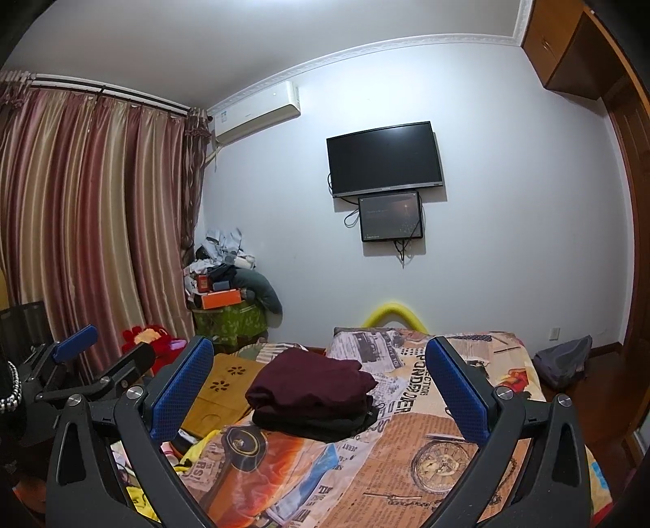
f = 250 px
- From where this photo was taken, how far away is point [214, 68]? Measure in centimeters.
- 135.1 cm
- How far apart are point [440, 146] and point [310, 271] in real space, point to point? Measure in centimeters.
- 125.4 cm
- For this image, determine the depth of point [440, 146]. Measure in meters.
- 1.326 m
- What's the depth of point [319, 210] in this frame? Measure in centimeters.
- 173.3 cm
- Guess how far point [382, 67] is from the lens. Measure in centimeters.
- 135.2 cm
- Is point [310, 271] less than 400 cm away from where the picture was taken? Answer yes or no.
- yes
